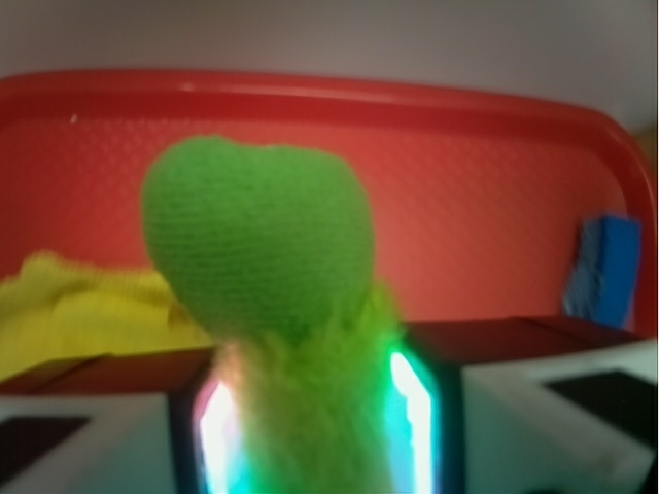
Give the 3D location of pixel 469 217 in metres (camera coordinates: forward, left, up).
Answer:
(0.187, -0.087, 0.019)

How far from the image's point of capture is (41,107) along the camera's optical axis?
17.0cm

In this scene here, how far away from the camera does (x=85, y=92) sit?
0.173 meters

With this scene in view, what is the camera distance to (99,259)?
0.539 feet

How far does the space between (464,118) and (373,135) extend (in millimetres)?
53

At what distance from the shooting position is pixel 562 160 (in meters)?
0.193

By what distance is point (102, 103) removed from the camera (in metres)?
0.174

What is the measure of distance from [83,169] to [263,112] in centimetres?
9.9

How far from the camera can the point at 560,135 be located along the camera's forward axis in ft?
0.628

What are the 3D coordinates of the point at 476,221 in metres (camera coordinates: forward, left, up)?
(0.187, -0.091, 0.017)

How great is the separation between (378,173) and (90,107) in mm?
160

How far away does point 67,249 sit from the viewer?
6.42 inches

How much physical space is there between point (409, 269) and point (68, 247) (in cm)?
17.5

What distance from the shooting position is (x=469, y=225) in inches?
7.35

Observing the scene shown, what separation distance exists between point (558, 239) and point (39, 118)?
0.297m

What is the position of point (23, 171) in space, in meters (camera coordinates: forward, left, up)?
(0.167, 0.154, 0.043)

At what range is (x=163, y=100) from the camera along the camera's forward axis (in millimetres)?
174

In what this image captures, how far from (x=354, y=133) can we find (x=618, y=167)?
165mm
